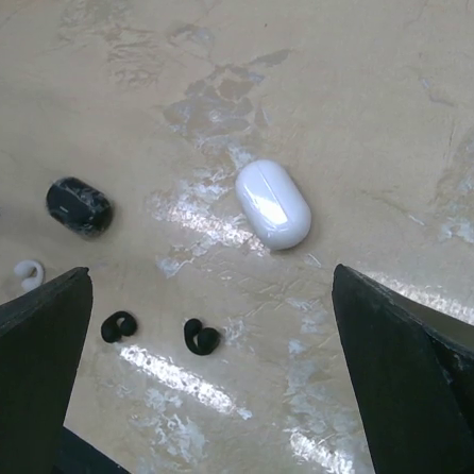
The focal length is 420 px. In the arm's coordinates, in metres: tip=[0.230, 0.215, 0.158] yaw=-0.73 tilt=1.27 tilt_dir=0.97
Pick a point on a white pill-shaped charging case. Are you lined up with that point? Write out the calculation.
White pill-shaped charging case: at (275, 207)
Where the gripper would land, going straight down: (296, 326)
Error right in the picture ≈ -0.002 m
Error up in the picture ≈ 0.074 m
Picture right, in the arm's axes = (cos(yaw), sin(yaw)) = (cos(-0.73), sin(-0.73)) = (0.745, -0.667)
Picture up, in the arm's axes = (-sin(yaw), cos(yaw)) = (0.667, 0.745)
Move = error right · picture right + error up · picture up = -0.002 · (0.745, -0.667) + 0.074 · (0.667, 0.745) = (0.048, 0.056) m
Target = tip + move = (0.230, 0.215) + (0.048, 0.056) = (0.278, 0.271) m
Distance to move = √(0.048² + 0.056²) = 0.074 m
Lined up (within 0.02 m)? 0.074 ≥ 0.02, so no
